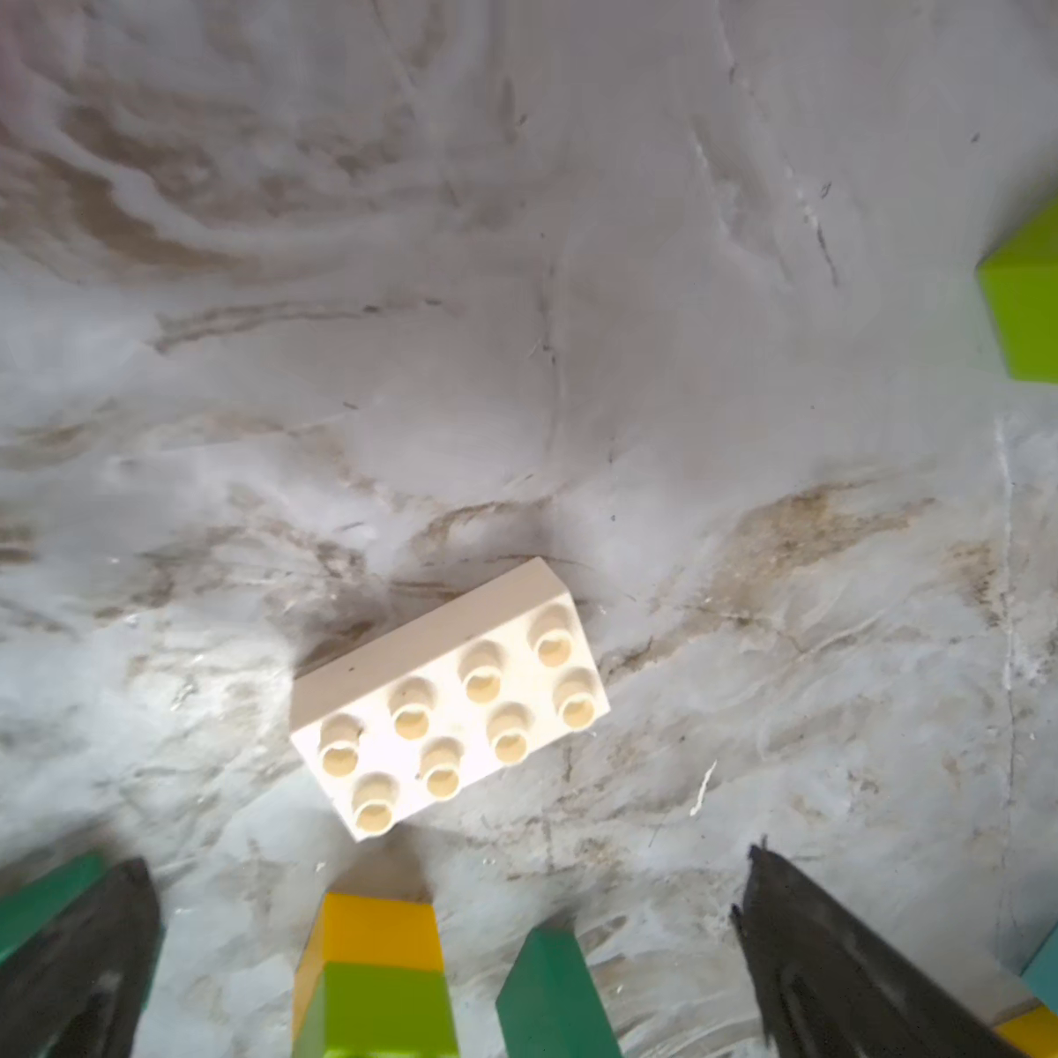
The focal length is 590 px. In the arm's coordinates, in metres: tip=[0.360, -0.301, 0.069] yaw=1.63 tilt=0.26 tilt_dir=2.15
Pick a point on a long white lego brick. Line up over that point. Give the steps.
Long white lego brick: at (436, 707)
Spot straight below the gripper: (413, 750)
Offset right in the picture ≈ 0.006 m
Offset up in the picture ≈ 0.009 m
Picture right, in the arm's axes = (cos(yaw), sin(yaw)) = (cos(1.63), sin(1.63)) = (-0.059, 0.998)
Picture up, in the arm's axes = (-sin(yaw), cos(yaw)) = (-0.998, -0.059)
Move = offset right × picture right + offset up × picture up = 0.006 × (-0.059, 0.998) + 0.009 × (-0.998, -0.059) = (-0.009, 0.005) m
Target = tip + move = (0.360, -0.301) + (-0.009, 0.005) = (0.351, -0.296) m
Distance to move = √((-0.009)² + 0.005²) = 0.010 m
Already lined up (within 0.02 m)? 0.010 < 0.02, so yes
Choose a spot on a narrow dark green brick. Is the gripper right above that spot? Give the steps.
Narrow dark green brick: at (555, 1023)
Spot straight below the gripper: (413, 750)
Offset right in the picture ≈ 0.036 m
Offset up in the picture ≈ -0.086 m
Picture right, in the arm's axes = (cos(yaw), sin(yaw)) = (cos(1.63), sin(1.63)) = (-0.059, 0.998)
Picture up, in the arm's axes = (-sin(yaw), cos(yaw)) = (-0.998, -0.059)
Move = offset right × picture right + offset up × picture up = 0.036 × (-0.059, 0.998) + (-0.086) × (-0.998, -0.059) = (0.084, 0.041) m
Target = tip + move = (0.360, -0.301) + (0.084, 0.041) = (0.444, -0.260) m
Distance to move = √(0.084² + 0.041²) = 0.093 m
Lined up (within 0.02 m)? 0.093 ≥ 0.02, so no
